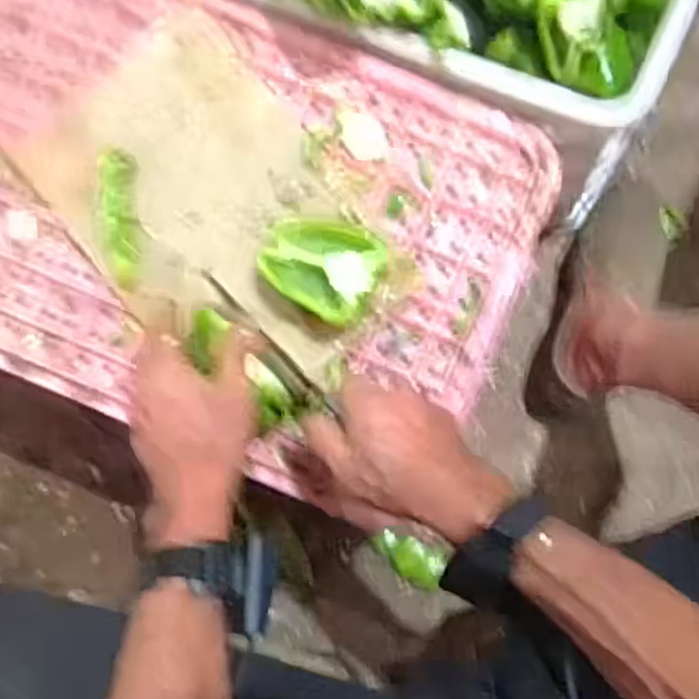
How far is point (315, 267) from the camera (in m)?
0.588
